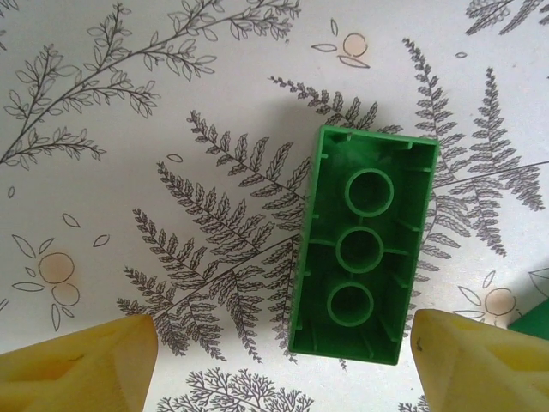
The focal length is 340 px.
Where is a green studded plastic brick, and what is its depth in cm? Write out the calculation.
Location: (372, 178)
Edge pixels: (303, 236), (417, 254)
Span in pixels = sqrt((417 - 303)^2 + (254 - 236)^2) = 115 px
Real span: about 3.3 cm
Depth = focal length * real span / span in pixels = 340 * 3.3 / 115 = 9.8 cm
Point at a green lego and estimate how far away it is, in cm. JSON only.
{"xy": [533, 324], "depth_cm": 11.2}
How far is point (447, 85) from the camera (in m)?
0.106
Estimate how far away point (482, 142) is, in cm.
10.8
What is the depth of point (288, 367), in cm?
12.0
